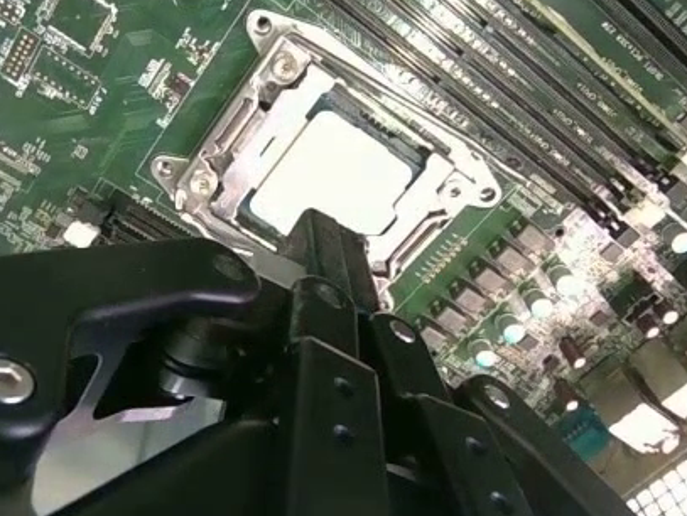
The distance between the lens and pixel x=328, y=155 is 22 cm.
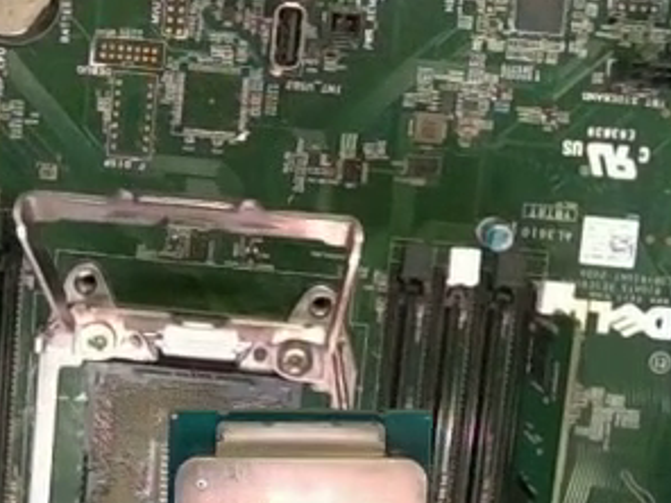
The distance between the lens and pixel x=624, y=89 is 22 cm.
